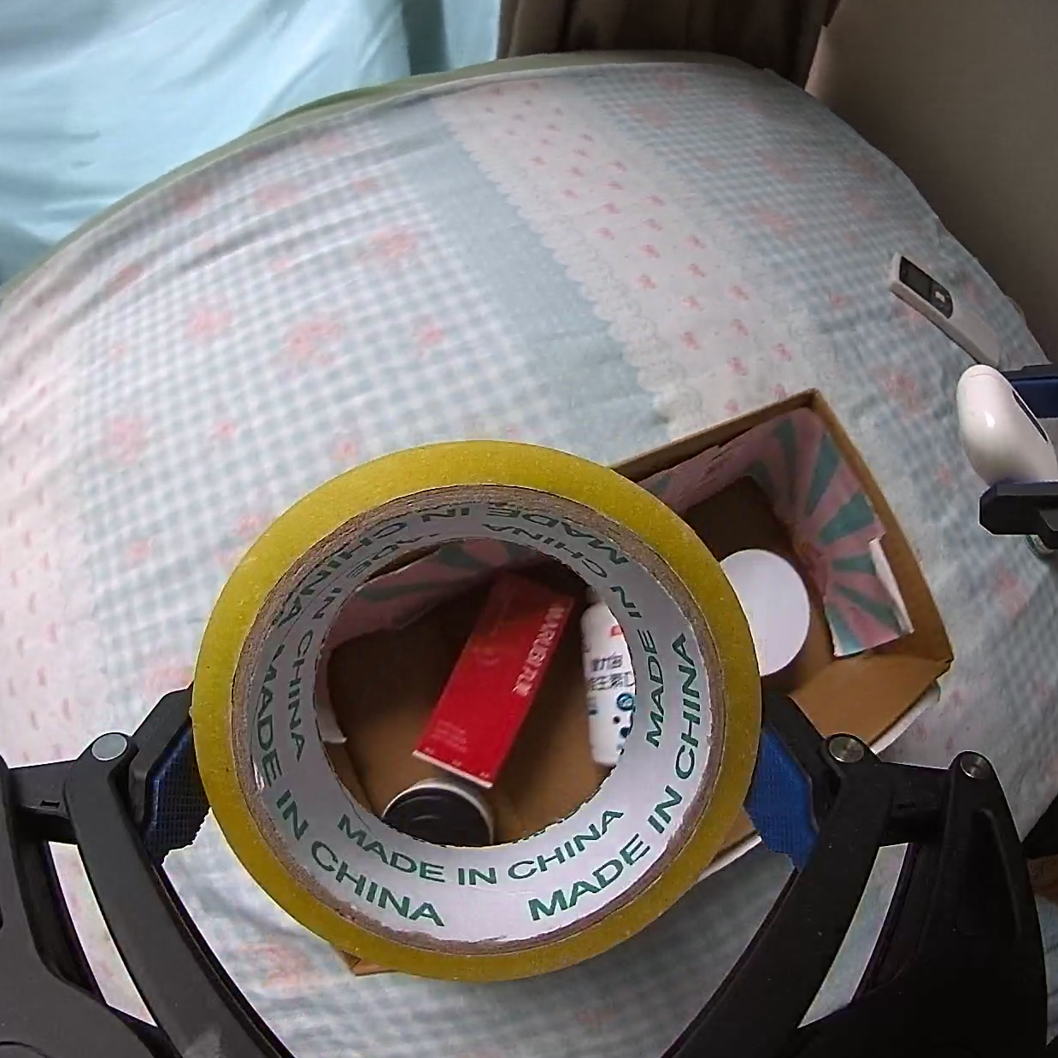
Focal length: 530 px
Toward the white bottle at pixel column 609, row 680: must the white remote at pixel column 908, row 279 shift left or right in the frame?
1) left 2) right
1
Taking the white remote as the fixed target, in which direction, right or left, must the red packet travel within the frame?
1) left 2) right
2
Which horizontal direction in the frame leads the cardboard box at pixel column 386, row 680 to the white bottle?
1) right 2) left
1
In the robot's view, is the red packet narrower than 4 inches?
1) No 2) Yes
2
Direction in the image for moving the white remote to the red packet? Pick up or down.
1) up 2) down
2
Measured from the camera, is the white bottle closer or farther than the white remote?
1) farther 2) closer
2
